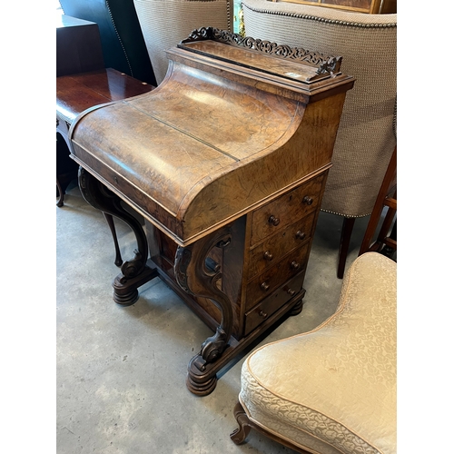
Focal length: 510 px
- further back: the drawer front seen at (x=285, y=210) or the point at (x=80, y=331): The point at (x=80, y=331).
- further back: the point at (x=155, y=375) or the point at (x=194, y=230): The point at (x=155, y=375).
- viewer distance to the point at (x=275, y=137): 1.42 meters.
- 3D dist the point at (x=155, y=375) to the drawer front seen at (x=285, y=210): 0.81 meters.
